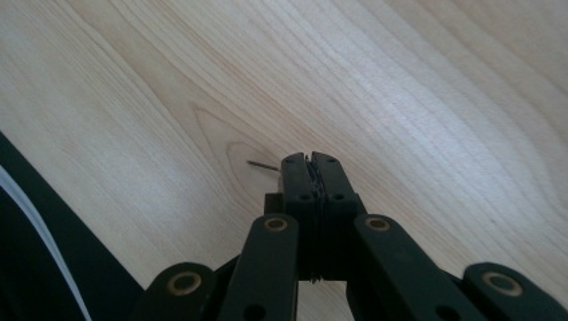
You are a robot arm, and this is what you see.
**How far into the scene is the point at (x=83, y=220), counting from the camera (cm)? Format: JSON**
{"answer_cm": 17.6}

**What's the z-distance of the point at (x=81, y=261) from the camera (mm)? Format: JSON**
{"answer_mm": 179}

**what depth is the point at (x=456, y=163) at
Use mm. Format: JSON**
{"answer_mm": 147}

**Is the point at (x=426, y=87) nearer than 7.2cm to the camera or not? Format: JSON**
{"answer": false}

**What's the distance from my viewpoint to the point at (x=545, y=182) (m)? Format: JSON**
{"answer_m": 0.142}

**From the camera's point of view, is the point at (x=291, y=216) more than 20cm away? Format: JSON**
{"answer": false}

